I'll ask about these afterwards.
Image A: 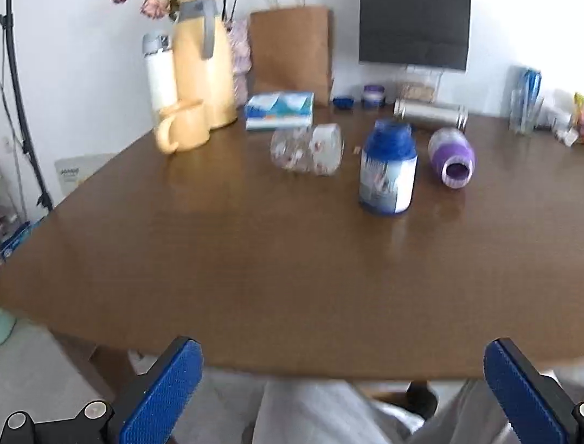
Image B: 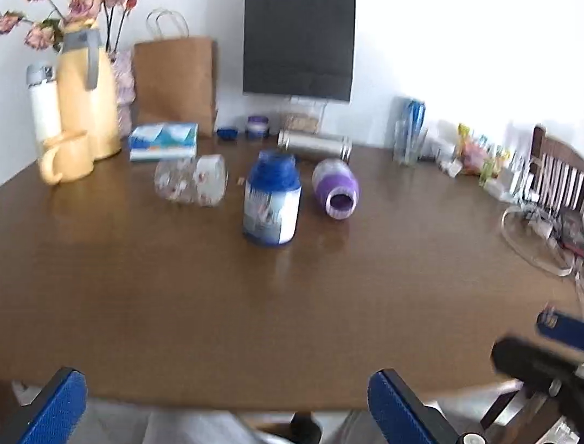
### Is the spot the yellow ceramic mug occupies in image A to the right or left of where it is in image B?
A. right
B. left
A

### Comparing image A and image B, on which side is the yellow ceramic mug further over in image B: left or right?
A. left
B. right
A

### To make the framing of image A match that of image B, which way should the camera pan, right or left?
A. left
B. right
B

